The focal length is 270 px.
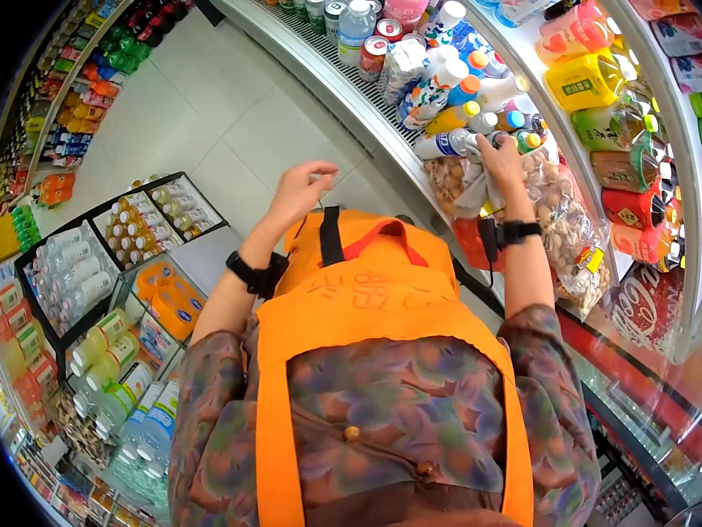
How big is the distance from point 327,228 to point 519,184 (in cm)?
30.9

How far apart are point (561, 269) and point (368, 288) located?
467 mm

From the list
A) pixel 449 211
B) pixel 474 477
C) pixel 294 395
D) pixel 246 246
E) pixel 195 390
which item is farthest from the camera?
pixel 449 211

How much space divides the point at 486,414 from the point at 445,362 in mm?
53

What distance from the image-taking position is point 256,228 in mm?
349

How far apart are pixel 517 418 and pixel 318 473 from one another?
0.144 m

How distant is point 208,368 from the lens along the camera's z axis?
9.87 inches

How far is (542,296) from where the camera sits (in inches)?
11.49

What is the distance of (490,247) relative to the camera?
37.7cm

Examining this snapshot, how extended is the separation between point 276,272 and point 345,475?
312mm

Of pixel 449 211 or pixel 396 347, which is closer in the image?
pixel 396 347

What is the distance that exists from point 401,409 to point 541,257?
0.995 feet

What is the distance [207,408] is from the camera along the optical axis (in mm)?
181

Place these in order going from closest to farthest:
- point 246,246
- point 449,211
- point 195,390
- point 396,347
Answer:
point 396,347 → point 195,390 → point 246,246 → point 449,211

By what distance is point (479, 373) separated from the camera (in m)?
0.176

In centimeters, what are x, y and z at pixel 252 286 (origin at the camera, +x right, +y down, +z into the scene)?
(-13.5, 3.0, 34.9)

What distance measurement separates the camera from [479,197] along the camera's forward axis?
1.423ft

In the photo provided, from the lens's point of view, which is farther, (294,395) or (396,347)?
(396,347)

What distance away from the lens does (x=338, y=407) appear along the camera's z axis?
14.8cm

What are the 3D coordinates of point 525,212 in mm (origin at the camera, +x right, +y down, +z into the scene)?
(250, -77, 326)

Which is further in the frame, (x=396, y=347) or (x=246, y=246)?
(x=246, y=246)

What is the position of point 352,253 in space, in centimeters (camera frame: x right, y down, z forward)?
(0.2, -1.4, 38.4)

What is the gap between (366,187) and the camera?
115.1 centimetres
